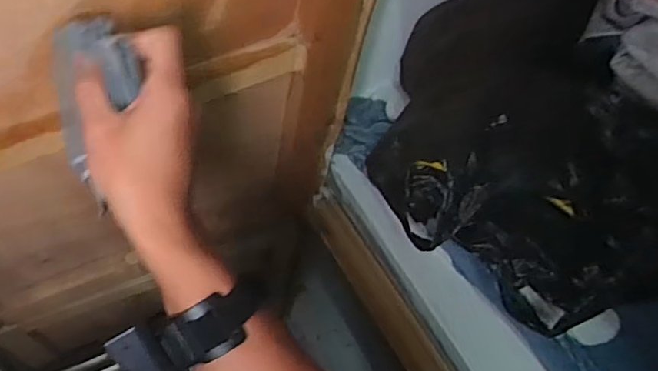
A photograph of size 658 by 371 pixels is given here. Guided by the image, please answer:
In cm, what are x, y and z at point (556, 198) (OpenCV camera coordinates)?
(21.2, 1.5, 60.0)

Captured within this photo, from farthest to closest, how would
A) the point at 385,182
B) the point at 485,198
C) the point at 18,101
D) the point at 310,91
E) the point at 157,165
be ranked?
the point at 385,182
the point at 485,198
the point at 310,91
the point at 18,101
the point at 157,165

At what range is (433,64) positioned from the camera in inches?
25.51

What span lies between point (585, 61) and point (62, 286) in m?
0.620

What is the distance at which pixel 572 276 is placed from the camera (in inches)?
22.90

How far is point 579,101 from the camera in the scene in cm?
63.7

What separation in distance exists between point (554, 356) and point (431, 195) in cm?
20.0

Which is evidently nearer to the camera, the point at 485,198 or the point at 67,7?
the point at 67,7

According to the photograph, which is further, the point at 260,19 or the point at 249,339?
the point at 260,19

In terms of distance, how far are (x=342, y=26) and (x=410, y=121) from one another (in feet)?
0.698

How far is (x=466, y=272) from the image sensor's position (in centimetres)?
65.2

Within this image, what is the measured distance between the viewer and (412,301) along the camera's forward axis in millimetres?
672

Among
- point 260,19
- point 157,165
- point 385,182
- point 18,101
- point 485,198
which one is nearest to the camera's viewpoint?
point 157,165

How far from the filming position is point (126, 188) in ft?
1.105

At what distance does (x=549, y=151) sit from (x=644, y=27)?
15.9 centimetres

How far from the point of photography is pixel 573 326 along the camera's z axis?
0.593 m

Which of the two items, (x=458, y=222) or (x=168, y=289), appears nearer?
(x=168, y=289)

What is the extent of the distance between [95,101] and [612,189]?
0.479 metres

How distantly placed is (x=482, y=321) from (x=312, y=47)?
349 millimetres

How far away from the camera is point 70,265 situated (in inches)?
22.91

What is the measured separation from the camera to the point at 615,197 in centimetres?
59.3

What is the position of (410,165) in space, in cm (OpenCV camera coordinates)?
(8.0, -1.9, 63.1)

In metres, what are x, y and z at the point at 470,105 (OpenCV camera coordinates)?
(0.135, -0.077, 0.619)
